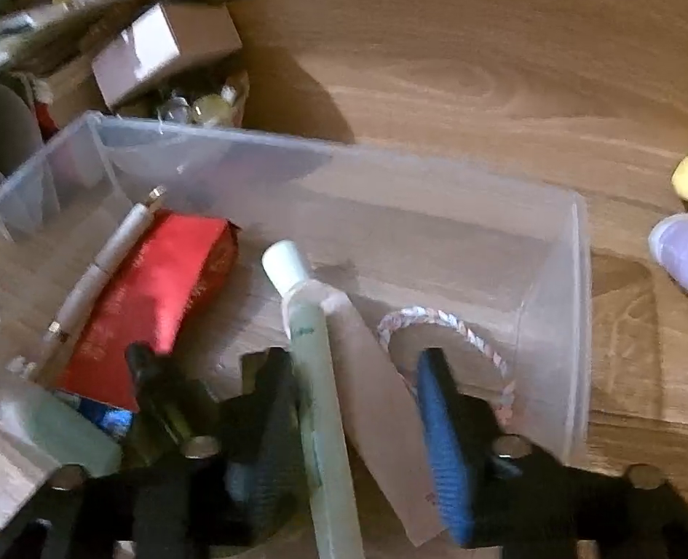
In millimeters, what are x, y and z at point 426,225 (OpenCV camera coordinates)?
(35, -23, 188)

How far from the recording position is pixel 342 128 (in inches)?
11.78

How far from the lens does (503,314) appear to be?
205 millimetres

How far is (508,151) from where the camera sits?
0.267 metres

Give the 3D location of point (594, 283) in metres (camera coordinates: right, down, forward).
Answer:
(0.136, 0.004, 0.218)

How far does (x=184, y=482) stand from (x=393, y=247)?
0.152 meters

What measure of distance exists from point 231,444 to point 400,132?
25.0 cm

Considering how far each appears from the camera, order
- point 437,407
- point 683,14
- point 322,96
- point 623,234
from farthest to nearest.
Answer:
point 322,96, point 623,234, point 683,14, point 437,407

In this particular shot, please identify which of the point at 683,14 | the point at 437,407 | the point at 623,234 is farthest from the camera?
the point at 623,234

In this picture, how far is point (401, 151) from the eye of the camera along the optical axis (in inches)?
11.64

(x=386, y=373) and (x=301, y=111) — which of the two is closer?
(x=386, y=373)

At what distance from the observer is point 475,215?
175mm

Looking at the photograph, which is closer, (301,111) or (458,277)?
(458,277)

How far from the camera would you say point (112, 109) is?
24.8 cm

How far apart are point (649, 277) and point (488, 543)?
0.218m

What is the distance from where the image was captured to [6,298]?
0.184 metres

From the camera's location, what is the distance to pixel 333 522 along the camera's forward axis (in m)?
0.132

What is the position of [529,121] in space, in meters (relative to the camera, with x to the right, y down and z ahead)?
(0.114, -0.096, 0.247)

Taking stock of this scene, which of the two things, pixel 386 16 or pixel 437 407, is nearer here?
pixel 437 407

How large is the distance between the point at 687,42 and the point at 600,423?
0.208 m

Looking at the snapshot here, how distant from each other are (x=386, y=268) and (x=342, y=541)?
0.128 metres

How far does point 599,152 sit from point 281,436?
25.4cm

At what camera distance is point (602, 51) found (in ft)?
0.644
